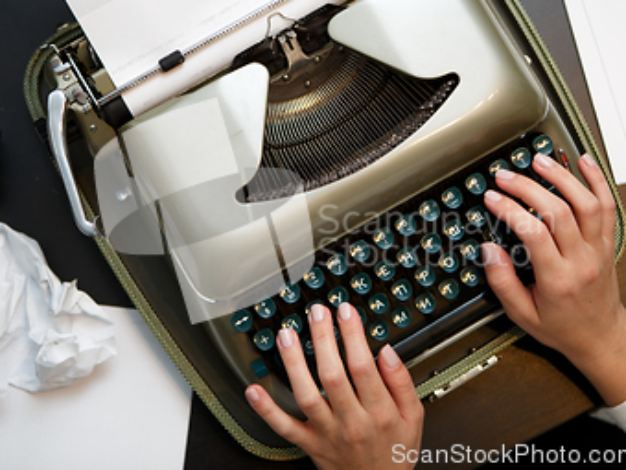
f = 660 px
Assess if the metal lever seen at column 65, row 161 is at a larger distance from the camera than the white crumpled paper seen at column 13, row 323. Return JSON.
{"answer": false}
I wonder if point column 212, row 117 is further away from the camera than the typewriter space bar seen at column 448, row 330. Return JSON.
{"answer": false}
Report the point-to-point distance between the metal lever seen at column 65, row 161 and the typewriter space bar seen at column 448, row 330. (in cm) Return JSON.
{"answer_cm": 27.2}
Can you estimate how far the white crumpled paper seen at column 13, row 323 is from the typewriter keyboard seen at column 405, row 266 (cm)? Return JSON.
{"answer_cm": 28.8}
